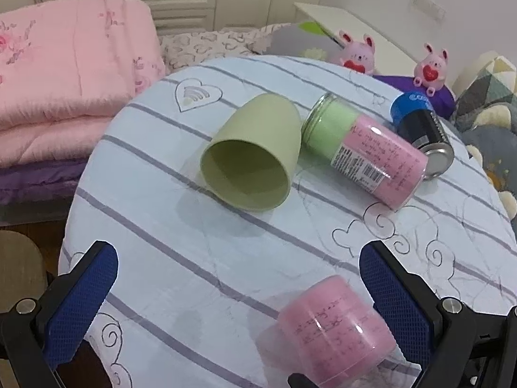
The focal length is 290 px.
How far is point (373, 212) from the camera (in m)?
0.27
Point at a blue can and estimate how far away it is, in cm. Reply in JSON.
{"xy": [424, 132], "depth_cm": 29.7}
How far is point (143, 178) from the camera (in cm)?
27.0
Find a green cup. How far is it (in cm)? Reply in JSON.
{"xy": [250, 153], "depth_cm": 29.0}
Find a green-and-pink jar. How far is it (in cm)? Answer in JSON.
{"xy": [362, 151], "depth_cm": 26.3}
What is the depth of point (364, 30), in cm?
142.1
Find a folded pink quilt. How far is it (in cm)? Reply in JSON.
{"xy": [20, 98], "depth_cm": 56.4}
